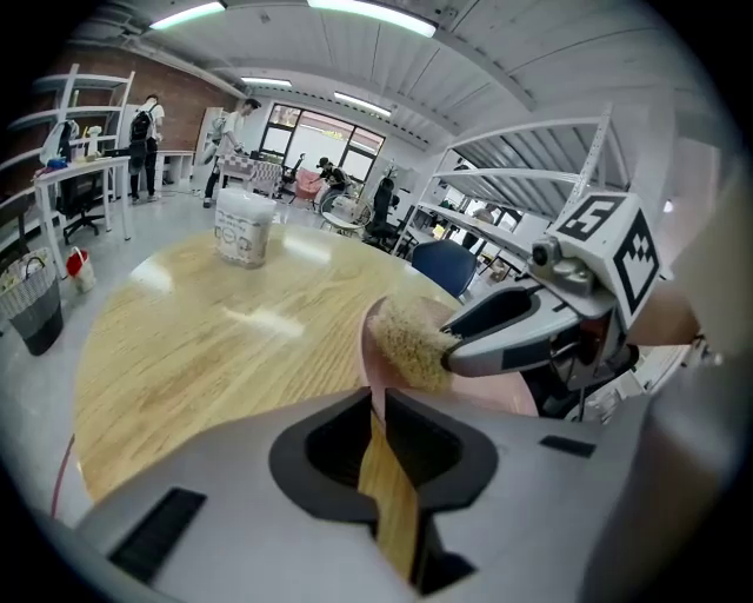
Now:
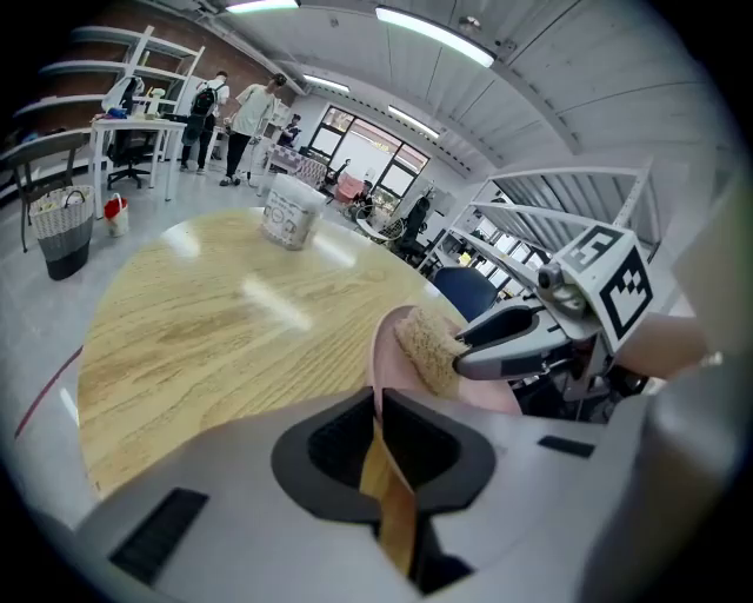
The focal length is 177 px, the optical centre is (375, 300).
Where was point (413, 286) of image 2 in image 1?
[392, 273]
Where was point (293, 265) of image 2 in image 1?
[257, 285]
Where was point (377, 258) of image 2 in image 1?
[347, 253]
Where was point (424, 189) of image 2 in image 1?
[385, 169]
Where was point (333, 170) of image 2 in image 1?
[289, 167]
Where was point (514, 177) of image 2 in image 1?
[474, 142]
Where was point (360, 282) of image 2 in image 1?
[334, 284]
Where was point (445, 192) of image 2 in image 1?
[407, 169]
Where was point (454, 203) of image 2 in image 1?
[418, 177]
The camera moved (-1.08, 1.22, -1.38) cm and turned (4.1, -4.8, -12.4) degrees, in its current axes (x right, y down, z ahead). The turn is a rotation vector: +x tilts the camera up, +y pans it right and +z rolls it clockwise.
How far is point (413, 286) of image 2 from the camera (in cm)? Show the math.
In image 1: (392, 273)
Lens distortion: small
Corrected for the turn = (392, 273) rotated by (-4.1, 4.8, 12.4) degrees = (411, 291)
Shift in y = 291 − 286 = 5 px, too small to triangulate
Estimated depth ≈ 39.1 cm
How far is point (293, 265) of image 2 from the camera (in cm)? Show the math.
In image 1: (257, 285)
Lens distortion: too large to triangulate
Estimated depth ≈ 21.0 cm
